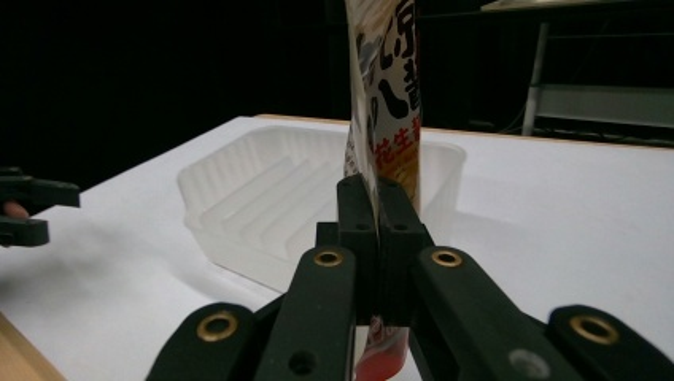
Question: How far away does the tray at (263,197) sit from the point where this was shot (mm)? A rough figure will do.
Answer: Roughly 322mm from the viewpoint.

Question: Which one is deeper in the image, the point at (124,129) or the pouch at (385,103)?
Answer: The more distant is the point at (124,129).

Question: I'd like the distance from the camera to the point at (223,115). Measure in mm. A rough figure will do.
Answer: The depth is 1439mm.

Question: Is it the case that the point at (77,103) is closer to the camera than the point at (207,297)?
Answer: no

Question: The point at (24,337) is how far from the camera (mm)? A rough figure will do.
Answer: 293mm from the camera.

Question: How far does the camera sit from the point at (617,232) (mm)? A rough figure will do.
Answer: I'd estimate 298mm.

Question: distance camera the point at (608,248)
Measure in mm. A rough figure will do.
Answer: It's about 284mm away.

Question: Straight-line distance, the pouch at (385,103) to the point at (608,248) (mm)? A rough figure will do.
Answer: 291mm

